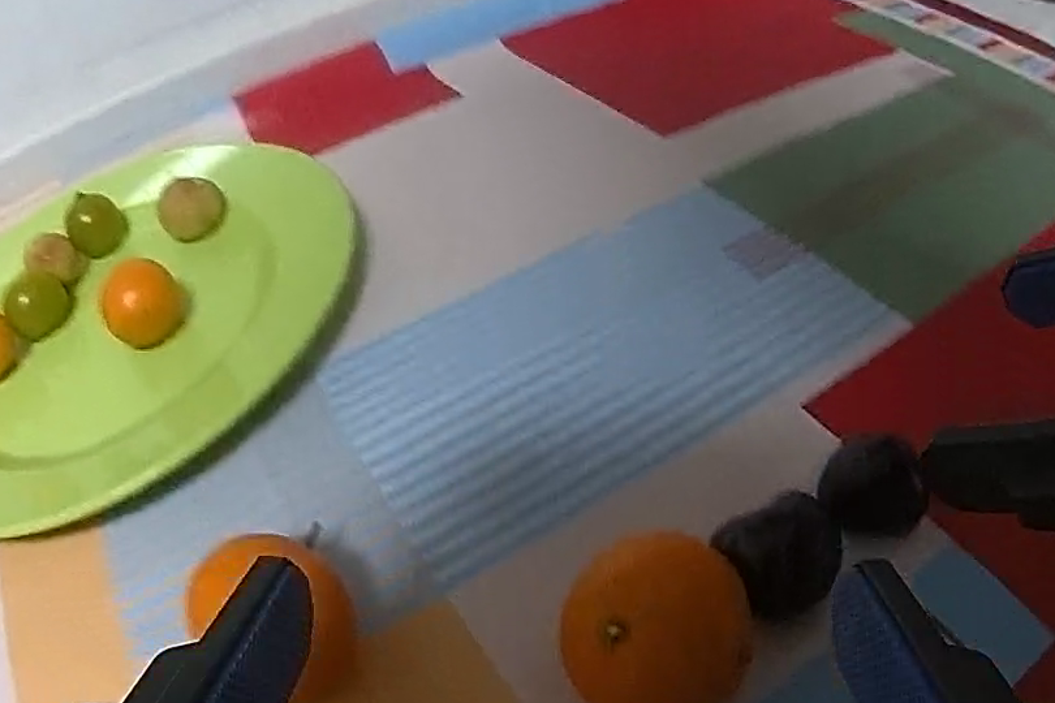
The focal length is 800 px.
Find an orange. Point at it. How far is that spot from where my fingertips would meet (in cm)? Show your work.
Where the fingertips would meet: pixel (570, 564), depth ≈ 13.1 cm
Orange: pixel (657, 626), depth ≈ 14.3 cm
Forward = object depth − fingertip depth = 14.3 − 13.1 = 1.2 cm
Right of the fingertips ≈ 1.6 cm
Down from the fingertips ≈ 1.6 cm
Total distance = √(forward² + right² + down²) = √(1.2² + 1.6² + 1.6²) = 2.6 cm
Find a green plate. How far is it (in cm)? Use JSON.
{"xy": [93, 421], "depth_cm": 23.9}
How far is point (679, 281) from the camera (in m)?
0.27
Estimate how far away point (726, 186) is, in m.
0.31
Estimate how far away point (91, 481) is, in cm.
20.5
